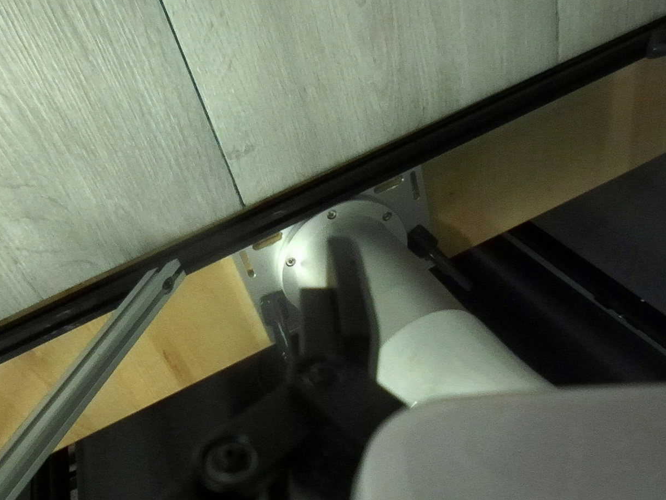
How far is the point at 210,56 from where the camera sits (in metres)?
0.413

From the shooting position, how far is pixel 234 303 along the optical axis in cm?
53.6

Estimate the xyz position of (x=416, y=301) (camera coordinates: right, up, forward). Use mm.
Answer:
(58, -36, 420)

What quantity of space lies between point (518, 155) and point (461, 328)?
9.84 inches

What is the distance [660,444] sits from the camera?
3.13 inches

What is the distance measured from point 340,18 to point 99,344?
29.3 centimetres

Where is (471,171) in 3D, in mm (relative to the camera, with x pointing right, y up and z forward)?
(129, 73, 567)

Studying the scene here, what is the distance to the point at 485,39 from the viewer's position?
1.634 ft

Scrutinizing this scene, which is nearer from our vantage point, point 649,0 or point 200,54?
point 200,54

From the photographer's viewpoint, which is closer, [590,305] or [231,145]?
[231,145]

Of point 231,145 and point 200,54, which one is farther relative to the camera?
point 231,145

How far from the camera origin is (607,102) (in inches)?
23.25

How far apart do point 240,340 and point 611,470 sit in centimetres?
50.4

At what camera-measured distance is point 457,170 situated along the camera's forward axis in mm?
558

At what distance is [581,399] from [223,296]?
0.461m

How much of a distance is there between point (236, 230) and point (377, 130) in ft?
0.475

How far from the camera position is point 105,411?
54.0 centimetres

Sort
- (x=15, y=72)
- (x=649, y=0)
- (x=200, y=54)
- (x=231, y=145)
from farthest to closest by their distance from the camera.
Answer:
1. (x=649, y=0)
2. (x=231, y=145)
3. (x=200, y=54)
4. (x=15, y=72)

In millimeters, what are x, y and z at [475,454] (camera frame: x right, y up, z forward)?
(18, -26, 77)

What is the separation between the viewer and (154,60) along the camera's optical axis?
40.0cm

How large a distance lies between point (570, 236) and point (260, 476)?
89.0 centimetres

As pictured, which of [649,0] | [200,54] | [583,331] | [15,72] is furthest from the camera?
[583,331]

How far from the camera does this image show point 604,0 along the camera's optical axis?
1.728 feet
